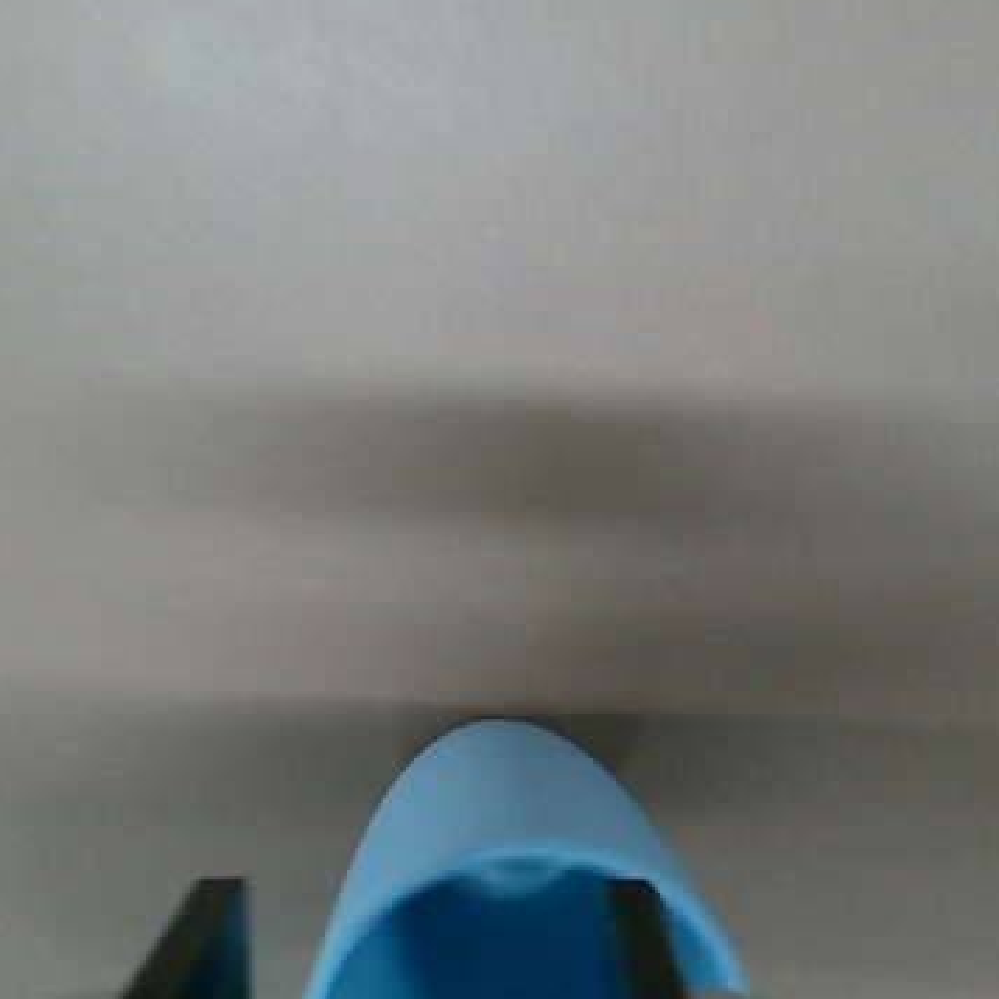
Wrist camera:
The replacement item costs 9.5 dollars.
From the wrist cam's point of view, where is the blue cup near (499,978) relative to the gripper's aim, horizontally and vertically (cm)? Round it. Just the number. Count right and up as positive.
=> [+1, -5]
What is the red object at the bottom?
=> The object at the bottom is blue, not red, and looks like a cup.
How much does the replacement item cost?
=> 9.5 dollars
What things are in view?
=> A blue cup-like object, two dark gripper fingertips and a plain grey surface.
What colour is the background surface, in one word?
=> Grey
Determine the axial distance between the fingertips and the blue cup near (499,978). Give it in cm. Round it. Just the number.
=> 9
